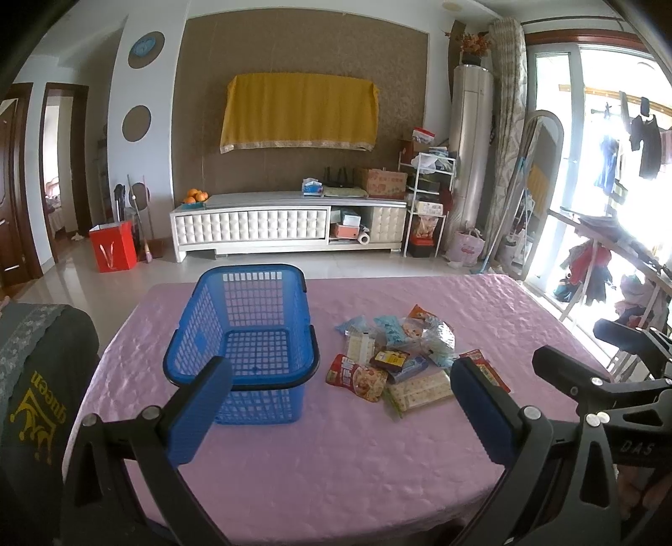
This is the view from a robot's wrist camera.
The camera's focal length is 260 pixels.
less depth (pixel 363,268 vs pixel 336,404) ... pixel 336,404
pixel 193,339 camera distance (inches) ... 12.7
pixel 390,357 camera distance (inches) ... 16.3
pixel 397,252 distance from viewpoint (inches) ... 81.4
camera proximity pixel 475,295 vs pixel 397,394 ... pixel 397,394
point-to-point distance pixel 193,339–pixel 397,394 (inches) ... 12.5
